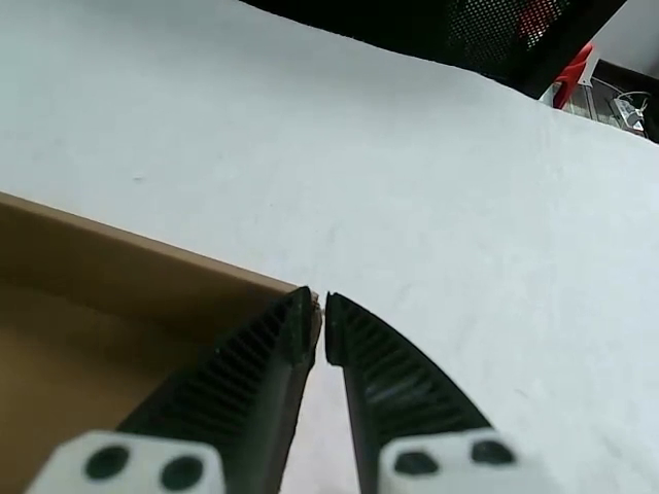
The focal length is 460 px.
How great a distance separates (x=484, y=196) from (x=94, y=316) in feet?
0.68

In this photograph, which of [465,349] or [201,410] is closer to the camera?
[201,410]

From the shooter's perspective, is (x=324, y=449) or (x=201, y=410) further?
(x=324, y=449)

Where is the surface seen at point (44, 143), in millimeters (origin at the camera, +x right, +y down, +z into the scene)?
(-138, -49, 219)

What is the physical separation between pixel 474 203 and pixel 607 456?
5.42 inches

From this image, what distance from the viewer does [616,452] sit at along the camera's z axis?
0.20m

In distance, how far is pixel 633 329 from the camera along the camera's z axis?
23.8 cm

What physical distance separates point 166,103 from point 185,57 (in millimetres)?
44

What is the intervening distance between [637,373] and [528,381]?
6.2 cm

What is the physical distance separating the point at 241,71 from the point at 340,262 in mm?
145

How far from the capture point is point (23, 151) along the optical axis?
8.38 inches

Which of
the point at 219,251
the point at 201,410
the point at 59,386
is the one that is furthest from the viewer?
the point at 219,251

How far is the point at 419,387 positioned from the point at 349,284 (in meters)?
0.12

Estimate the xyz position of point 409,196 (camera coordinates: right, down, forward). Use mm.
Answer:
(39, -28, 256)

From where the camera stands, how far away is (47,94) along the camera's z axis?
0.24 metres

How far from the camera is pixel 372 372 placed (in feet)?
0.32

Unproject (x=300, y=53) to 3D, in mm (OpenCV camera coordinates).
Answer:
(-26, -129, 310)

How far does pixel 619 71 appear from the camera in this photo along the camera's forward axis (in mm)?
1624

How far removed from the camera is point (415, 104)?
30.7cm

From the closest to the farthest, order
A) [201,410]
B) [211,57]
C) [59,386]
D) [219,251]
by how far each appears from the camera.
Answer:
[201,410] < [59,386] < [219,251] < [211,57]

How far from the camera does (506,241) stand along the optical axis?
0.25 m

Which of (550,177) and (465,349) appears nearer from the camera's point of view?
(465,349)

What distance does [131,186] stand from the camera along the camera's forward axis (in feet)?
0.71
